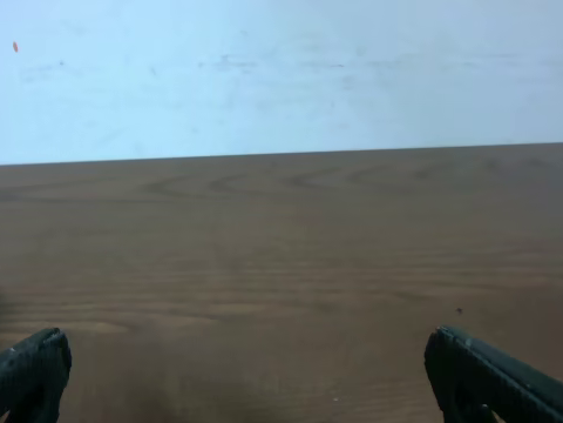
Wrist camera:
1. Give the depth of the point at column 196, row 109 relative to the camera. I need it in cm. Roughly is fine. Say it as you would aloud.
Fifty-six centimetres
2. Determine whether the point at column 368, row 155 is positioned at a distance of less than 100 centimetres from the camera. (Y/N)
Y
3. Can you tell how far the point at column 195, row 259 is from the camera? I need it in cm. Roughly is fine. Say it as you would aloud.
Thirty-eight centimetres
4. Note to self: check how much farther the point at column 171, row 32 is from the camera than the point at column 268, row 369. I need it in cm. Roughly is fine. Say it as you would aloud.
Twenty-two centimetres
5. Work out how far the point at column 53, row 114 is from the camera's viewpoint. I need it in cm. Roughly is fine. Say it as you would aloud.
Fifty-two centimetres
